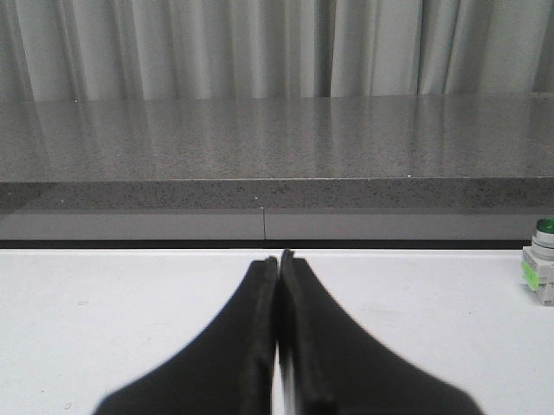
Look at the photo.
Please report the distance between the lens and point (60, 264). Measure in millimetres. Looks like 541 millimetres.
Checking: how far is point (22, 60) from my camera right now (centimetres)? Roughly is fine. I'd estimate 115 centimetres.
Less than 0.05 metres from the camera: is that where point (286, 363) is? no
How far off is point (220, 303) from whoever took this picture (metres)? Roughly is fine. Roughly 0.45 metres.
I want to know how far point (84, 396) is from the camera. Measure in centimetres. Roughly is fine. Its depth is about 34 centimetres.
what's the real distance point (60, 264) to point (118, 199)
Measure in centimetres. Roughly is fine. Somewhere around 11 centimetres.
